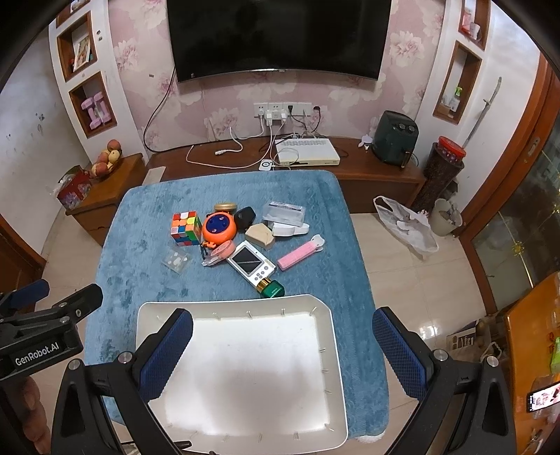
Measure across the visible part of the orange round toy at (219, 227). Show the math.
True size ≈ 7.3 cm
Edge pixels: (202, 234), (234, 221)
Size in pixels = √((234 - 202)² + (234 - 221)²) = 35 px
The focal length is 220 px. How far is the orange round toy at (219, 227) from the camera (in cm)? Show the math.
Distance = focal length · true size / size in pixels = 220 · 7.3 / 35 = 45.9 cm
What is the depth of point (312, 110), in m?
1.075
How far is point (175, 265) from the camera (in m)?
0.428
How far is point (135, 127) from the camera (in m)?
0.891
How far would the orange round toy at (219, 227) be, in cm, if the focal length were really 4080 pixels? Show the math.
Distance = focal length · true size / size in pixels = 4080 · 7.3 / 35 = 851.0 cm
